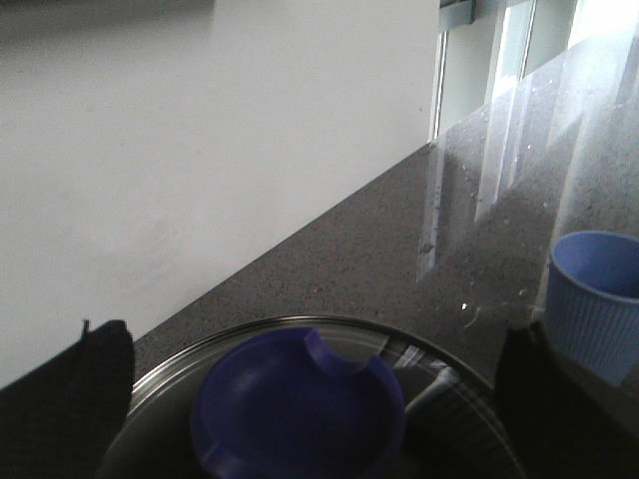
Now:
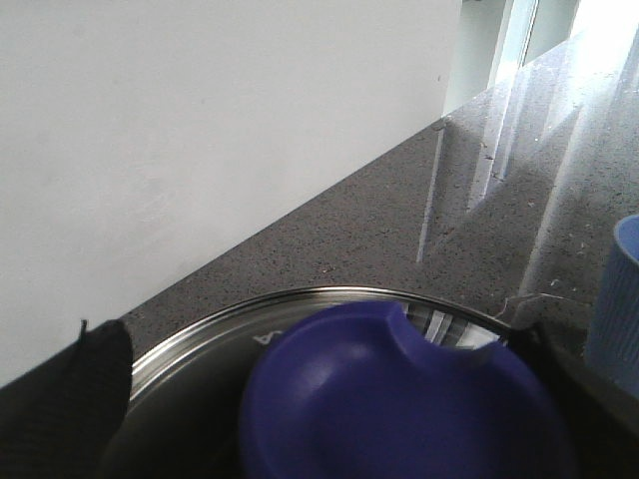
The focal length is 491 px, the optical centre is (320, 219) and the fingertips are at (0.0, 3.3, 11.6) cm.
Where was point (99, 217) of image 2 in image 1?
[114, 254]
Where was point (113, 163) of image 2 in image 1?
[123, 209]
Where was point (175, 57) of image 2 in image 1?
[172, 117]
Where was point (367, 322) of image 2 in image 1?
[290, 342]
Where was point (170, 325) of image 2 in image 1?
[179, 345]
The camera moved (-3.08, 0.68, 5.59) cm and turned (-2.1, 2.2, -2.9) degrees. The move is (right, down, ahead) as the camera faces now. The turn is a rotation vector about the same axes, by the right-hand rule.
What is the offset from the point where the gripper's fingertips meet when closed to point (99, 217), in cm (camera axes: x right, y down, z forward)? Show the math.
In image 1: (114, 254)
Lens distortion: small
With the camera's turn undone = (114, 254) rotated by (2.1, -2.2, 2.9) degrees = (91, 225)
Shift in x = 91 − 99 = -8 px, too small to triangulate
Estimated depth ≈ 31.5 cm
Right of the camera ≈ -14.0 cm
Down from the camera ≈ -0.2 cm
From the fingertips = (right, down, depth) − fingertips = (-14.0, -0.2, 31.5) − (0.0, 3.3, 11.6) = (-14.0, -3.5, 19.9) cm
Is that point where the fingertips would close? no
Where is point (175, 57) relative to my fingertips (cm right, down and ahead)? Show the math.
In image 1: (172, 117)
Lens distortion: small
With the camera's turn undone = (172, 117) rotated by (2.1, -2.2, 2.9) degrees = (156, 89)
Shift in y = 89 − 57 = 32 px
Pixels from centre = 89 − 219 = -130 px
Depth = (focal length × move down − pixels from centre × move ahead) / shift = (491 × 0.68 − (-130) × 5.59) / 32 = (333.88 − (-726.7)) / 32 = 1060.58 / 32 = 33.1 cm
Right of the camera = (x − centre x) × depth / focal length = (175 − 320) × 33.1 / 491 = -9.8 cm
Down from the camera = (y − centre y) × depth / focal length = (57 − 219) × 33.1 / 491 = -10.9 cm
From the fingertips = (right, down, depth) − fingertips = (-9.8, -10.9, 33.1) − (0.0, 3.3, 11.6) = (-9.8, -14.2, 21.5) cm
Is that point where the fingertips would close? no
